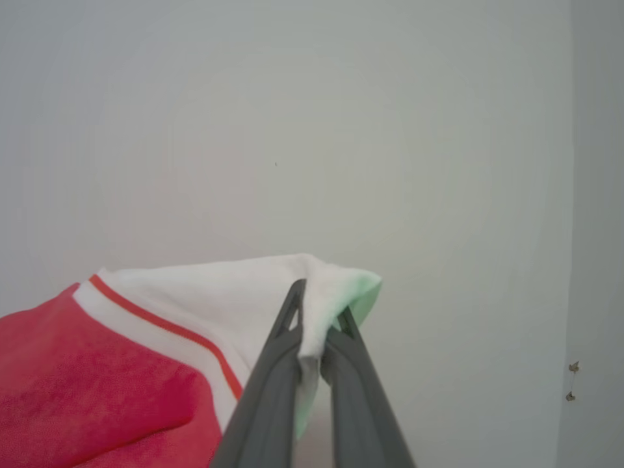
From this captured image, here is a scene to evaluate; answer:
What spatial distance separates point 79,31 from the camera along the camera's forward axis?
0.28 meters

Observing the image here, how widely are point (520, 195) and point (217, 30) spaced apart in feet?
0.98

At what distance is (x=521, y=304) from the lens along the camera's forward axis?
29.5 cm

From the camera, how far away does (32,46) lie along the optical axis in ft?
0.92

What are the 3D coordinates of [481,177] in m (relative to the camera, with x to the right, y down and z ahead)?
(0.147, -0.049, 0.280)

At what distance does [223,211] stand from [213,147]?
57mm

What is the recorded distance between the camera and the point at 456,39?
26.8cm

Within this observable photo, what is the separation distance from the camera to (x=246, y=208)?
28.2cm

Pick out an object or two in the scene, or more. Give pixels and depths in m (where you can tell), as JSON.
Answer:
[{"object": "plain pale wall", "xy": [300, 130], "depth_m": 0.279}, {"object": "garment", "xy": [39, 383]}]

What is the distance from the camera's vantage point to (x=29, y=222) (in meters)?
0.29

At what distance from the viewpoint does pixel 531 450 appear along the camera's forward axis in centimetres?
31.3

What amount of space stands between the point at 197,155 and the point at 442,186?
0.22 m

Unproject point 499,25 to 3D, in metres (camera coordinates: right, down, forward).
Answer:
(0.156, -0.174, 0.264)

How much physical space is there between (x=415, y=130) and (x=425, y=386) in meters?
0.23

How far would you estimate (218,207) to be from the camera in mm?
285
